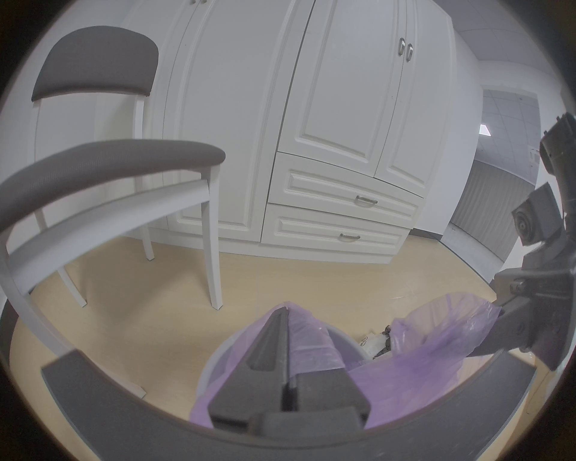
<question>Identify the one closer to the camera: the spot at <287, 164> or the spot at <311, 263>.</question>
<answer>the spot at <287, 164></answer>
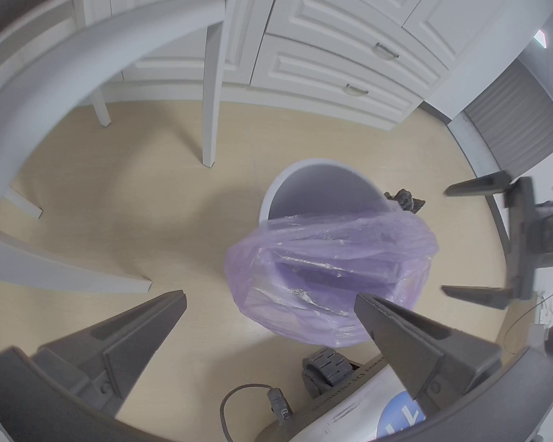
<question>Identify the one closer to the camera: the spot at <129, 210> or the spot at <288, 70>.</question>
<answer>the spot at <129, 210></answer>
